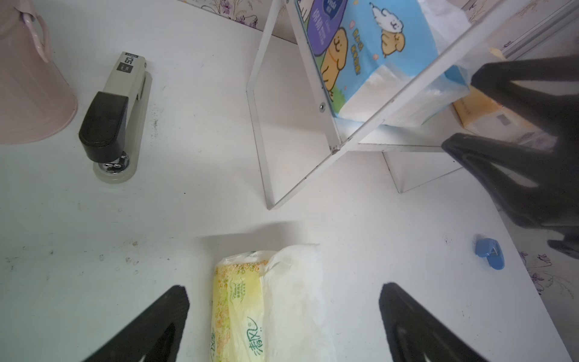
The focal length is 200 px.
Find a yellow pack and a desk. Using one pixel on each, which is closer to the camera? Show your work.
Yellow pack: at (241, 297), depth ≈ 19.4 cm
Desk: at (188, 204), depth ≈ 24.3 cm
Comparison: 19.4 < 24.3
Answer: yellow pack
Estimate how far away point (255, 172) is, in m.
0.30
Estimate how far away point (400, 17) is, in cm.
12.9
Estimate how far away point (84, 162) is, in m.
0.22
